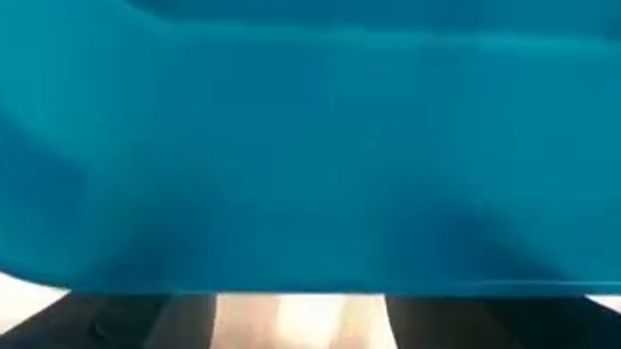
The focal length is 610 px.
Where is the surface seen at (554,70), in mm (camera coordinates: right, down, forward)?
(50, -22, 130)

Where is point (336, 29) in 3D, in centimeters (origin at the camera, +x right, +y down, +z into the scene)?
(0.5, -3.0, 12.6)

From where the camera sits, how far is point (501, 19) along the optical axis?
13.0 cm

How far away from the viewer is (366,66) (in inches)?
4.91

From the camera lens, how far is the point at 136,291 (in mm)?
74

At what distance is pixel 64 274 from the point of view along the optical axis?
7.9 cm

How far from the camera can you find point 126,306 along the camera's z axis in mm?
70

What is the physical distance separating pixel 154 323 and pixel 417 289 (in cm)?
3.8

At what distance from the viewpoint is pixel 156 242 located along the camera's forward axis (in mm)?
84

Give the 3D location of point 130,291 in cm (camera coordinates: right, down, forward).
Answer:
(-2.2, 1.4, 7.4)

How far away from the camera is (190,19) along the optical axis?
0.398 feet

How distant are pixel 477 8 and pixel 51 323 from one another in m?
0.10

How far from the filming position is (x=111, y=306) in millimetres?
70

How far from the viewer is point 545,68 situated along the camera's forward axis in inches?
5.11
